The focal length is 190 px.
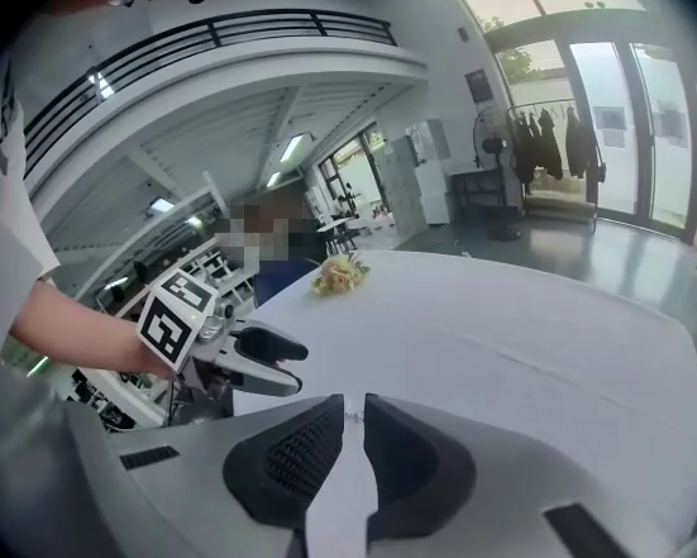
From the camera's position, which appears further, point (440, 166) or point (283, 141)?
point (283, 141)

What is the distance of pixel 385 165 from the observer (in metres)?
3.414

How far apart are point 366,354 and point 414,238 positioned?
3313mm

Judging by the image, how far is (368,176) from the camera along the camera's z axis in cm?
467.5

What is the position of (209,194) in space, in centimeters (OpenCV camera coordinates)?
(-129.0, -81.6, 151.0)

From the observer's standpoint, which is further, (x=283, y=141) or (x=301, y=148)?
(x=301, y=148)

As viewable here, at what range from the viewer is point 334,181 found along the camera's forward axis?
5211 mm

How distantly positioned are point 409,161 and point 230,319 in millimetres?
3688

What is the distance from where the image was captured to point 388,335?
1.188 feet

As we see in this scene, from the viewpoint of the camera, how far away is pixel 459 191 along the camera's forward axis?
2.841 m

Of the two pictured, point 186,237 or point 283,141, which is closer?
point 283,141

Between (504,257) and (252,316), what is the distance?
2207 mm

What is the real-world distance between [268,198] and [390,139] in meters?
3.474

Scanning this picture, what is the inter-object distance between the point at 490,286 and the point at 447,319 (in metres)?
0.137

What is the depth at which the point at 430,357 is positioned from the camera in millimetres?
281

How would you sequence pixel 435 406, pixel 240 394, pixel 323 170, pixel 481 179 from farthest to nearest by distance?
pixel 323 170, pixel 481 179, pixel 240 394, pixel 435 406

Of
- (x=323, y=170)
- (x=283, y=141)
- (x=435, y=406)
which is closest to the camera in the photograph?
(x=435, y=406)

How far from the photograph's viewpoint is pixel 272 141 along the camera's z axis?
10.075 feet

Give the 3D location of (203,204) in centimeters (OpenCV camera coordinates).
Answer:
(-154.7, -83.0, 172.5)

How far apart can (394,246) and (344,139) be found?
3238 mm

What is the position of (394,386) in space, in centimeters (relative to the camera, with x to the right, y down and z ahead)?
(7.1, 16.6, 26.3)

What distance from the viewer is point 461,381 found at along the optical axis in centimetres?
22.4

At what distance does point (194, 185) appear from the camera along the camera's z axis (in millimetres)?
3183
